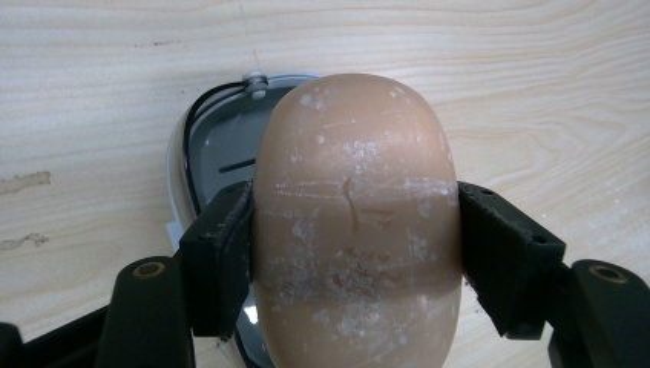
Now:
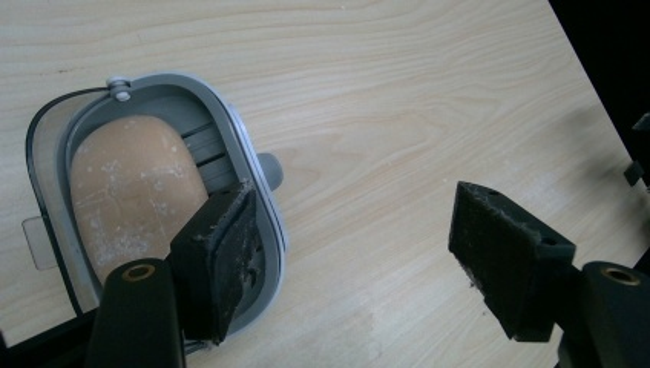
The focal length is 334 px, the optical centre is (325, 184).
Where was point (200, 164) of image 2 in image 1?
hidden
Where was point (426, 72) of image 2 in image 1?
[549, 83]
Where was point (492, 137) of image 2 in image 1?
[607, 169]
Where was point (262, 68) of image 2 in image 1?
[370, 60]
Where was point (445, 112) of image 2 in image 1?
[560, 134]
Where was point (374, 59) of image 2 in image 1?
[494, 60]
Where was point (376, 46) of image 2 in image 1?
[498, 45]
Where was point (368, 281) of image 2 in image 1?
hidden
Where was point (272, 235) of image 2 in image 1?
hidden
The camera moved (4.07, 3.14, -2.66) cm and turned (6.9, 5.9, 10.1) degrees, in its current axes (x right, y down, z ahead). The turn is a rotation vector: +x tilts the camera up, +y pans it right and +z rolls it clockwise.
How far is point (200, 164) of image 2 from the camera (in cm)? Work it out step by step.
Match in image 1: hidden, so can't triangulate
Depth ≈ 16.7 cm
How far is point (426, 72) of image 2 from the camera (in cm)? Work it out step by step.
Match in image 1: (549, 83)
Lens distortion: small
Corrected for the turn = (549, 83) rotated by (-6.9, -5.9, -10.1) degrees = (481, 99)
Disparity in x = 481 - 426 = 55 px
Pixels from centre = 481 - 325 = 156 px
Depth = (focal length * move right - pixels from centre * move ahead) / disparity = (334 * 4.07 - 156 * (-2.66)) / 55 = (1359.38 - (-414.96)) / 55 = 1774.34 / 55 = 32.3 cm
